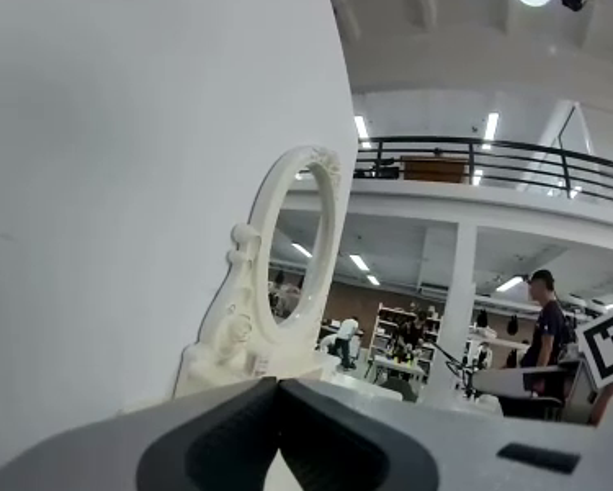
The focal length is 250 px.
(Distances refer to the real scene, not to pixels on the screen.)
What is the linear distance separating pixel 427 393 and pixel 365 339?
188.53 inches

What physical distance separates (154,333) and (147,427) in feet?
1.368

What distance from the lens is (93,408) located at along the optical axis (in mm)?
267

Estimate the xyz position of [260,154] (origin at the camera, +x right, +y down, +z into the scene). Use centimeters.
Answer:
(-11.7, -24.0, 62.1)

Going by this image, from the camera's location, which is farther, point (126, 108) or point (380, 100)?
point (380, 100)

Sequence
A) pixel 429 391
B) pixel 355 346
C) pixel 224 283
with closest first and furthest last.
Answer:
pixel 224 283 < pixel 429 391 < pixel 355 346

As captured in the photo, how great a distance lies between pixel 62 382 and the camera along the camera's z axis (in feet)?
0.750

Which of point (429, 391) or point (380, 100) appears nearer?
point (429, 391)

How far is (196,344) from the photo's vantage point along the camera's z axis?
0.471 m

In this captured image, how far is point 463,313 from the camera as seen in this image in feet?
8.002

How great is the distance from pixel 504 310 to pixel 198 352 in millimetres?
5218

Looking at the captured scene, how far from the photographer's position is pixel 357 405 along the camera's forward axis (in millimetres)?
79

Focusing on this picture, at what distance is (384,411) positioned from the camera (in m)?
0.074

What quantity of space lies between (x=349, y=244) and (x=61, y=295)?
16.017 feet

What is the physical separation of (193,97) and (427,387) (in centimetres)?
319.0

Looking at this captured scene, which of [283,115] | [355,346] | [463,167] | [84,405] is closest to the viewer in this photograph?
[84,405]

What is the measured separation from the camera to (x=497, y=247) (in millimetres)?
3147

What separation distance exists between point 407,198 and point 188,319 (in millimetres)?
3166

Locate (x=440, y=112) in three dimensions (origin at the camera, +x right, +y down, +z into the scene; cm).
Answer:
(274.6, -270.9, 445.8)

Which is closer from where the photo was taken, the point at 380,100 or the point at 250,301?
the point at 250,301

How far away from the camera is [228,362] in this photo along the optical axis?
1.716ft

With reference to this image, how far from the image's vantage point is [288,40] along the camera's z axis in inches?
26.21

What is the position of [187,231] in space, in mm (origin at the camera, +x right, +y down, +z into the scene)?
(-231, -29, 444)
